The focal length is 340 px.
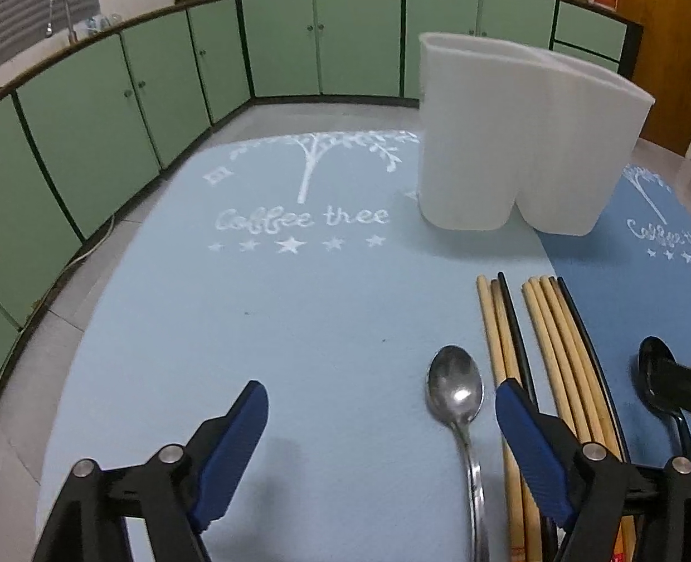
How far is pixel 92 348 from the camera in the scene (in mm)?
184

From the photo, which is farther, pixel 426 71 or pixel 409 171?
pixel 409 171

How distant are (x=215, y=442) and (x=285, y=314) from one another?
0.115 m

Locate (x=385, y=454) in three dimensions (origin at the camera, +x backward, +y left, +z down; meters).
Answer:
(-0.135, -0.016, 0.075)

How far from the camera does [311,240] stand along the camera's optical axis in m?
0.228

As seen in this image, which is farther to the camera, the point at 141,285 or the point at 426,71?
the point at 141,285

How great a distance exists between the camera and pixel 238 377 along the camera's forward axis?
0.544 feet

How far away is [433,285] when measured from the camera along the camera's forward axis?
19.5cm

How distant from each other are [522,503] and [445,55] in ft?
0.693

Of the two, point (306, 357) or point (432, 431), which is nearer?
point (432, 431)

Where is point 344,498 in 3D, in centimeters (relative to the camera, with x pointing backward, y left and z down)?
(-12.3, 0.3, 9.1)

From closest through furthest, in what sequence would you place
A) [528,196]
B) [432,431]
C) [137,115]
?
1. [432,431]
2. [528,196]
3. [137,115]

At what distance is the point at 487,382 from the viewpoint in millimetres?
152

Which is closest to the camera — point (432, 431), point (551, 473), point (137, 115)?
point (551, 473)

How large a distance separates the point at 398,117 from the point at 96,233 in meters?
1.514

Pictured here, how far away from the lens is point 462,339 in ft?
0.556

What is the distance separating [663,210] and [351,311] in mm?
341

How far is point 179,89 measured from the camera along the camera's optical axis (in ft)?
4.243

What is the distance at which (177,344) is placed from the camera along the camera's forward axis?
0.596 feet

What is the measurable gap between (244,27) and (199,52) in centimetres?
41.1

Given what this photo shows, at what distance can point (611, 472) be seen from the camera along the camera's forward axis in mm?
52

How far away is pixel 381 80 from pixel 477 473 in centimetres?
189.6

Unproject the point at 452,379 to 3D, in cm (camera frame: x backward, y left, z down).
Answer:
(-14.7, -4.8, 4.5)
